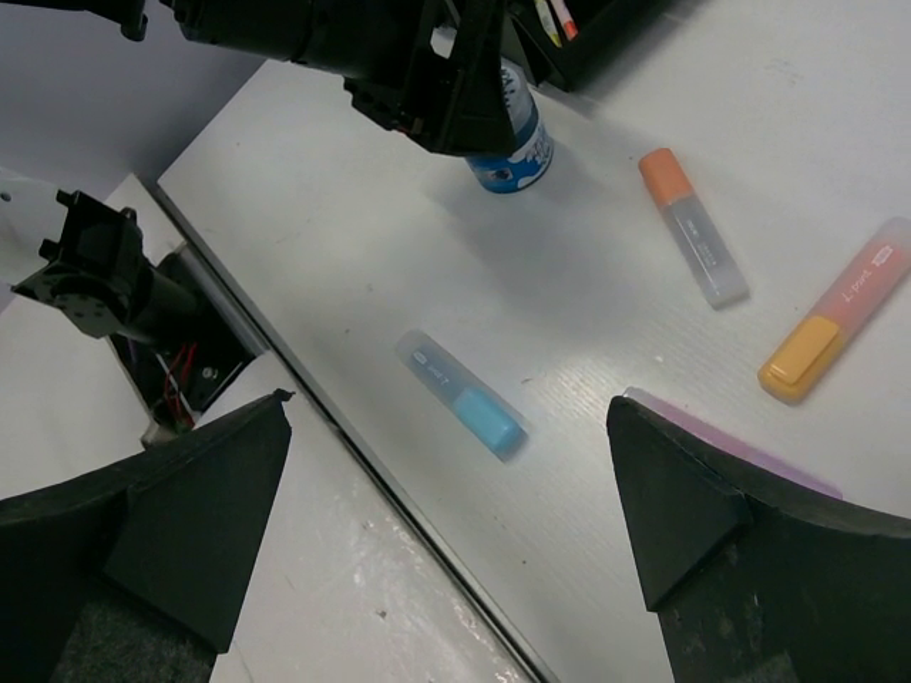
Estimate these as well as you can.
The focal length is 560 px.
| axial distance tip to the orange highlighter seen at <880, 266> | 13.7cm. |
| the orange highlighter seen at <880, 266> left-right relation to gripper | Right. |
